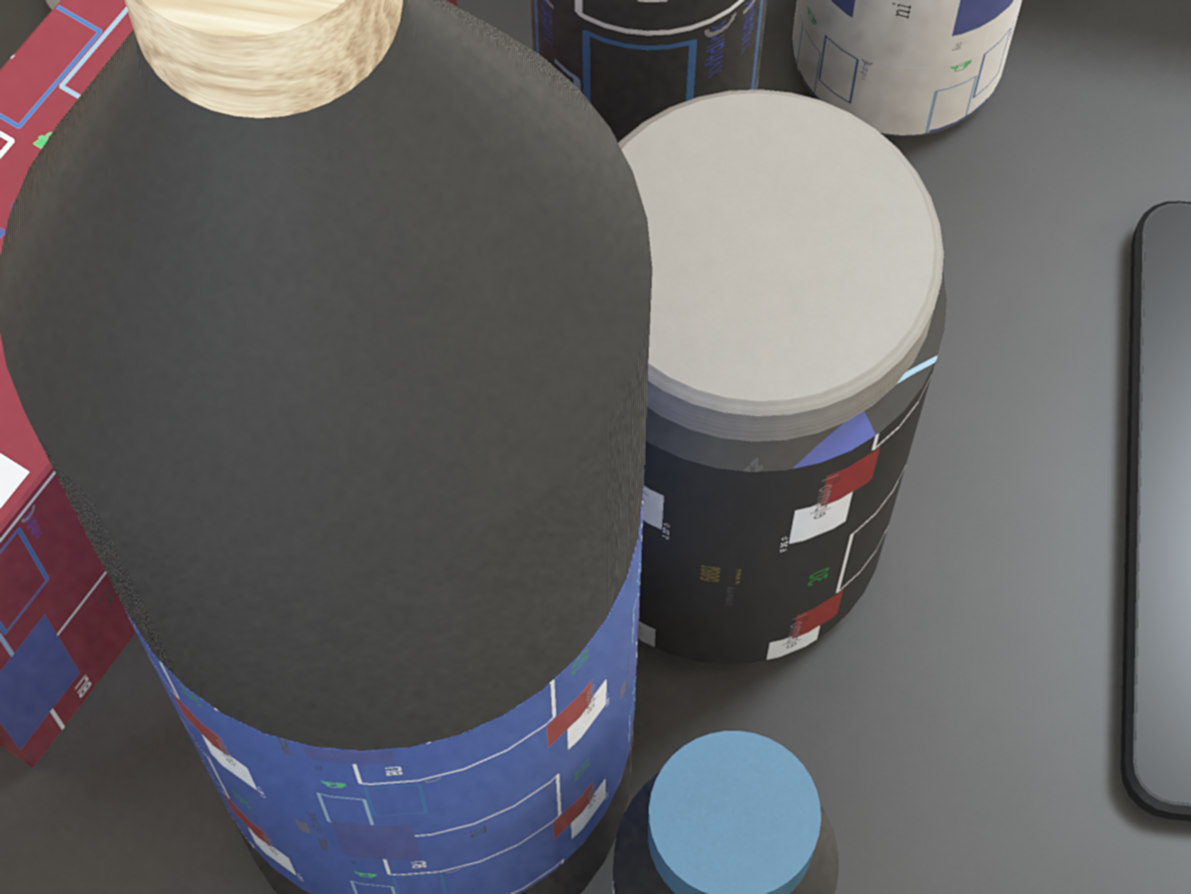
Give the depth of point (449,237) relative to the camera. Answer: 29.1 centimetres
distance from camera to the jar @ (776,366)? Answer: 43.4 centimetres
Does point (912,92) or point (359,242) sit farther from the camera? Answer: Point (912,92)
Find the real distance, not the image one, between the jar @ (776,366) and point (120,372). Answer: 15.9 centimetres
What's the z-distance of point (110,808) from the camera? Answer: 53.9 centimetres
Can you see whether point (780,248) or point (982,58) is farther from the camera? Answer: Point (982,58)
i need the depth for point (120,372) Answer: 30.2 centimetres
How far does point (359,242) sit from point (982,58)? Answer: 32.6 centimetres
